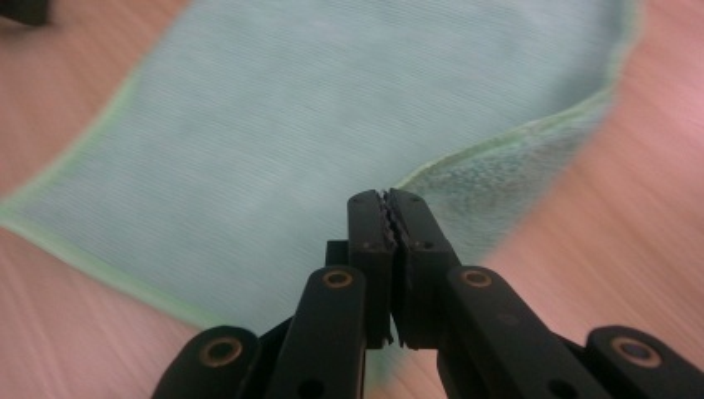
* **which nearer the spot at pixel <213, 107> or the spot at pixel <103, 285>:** spot at pixel <103, 285>
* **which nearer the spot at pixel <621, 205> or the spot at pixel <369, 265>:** spot at pixel <369, 265>
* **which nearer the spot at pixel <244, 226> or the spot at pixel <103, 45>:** spot at pixel <244, 226>
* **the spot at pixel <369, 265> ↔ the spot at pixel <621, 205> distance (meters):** 0.150
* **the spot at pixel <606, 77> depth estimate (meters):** 0.188
